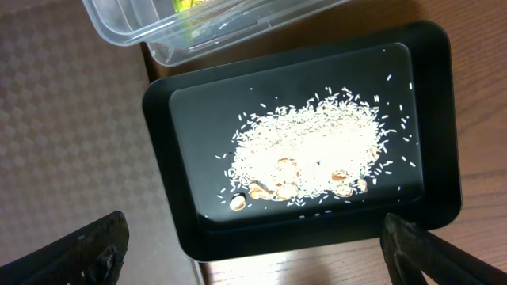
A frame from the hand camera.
Query: In this wrist-cam shot, is the black tray at (194,102) right of the fingers?
A) No
B) Yes
Result: A
Query: How far forward along the gripper's pointing direction does the black tray at (194,102) sit relative to the gripper's fingertips?
A) 190 millimetres
B) 370 millimetres
C) 97 millimetres
Result: A
